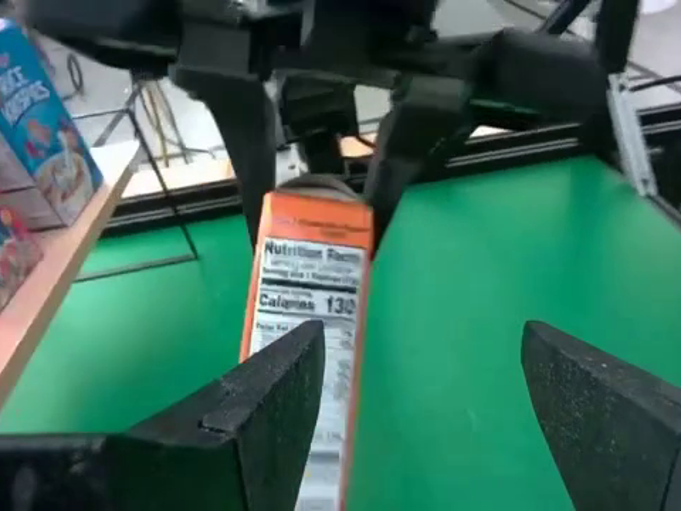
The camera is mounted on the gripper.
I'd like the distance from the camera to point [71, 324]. 49 cm
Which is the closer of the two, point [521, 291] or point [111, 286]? Point [521, 291]
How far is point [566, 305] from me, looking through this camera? 40 cm
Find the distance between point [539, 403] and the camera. 9 cm
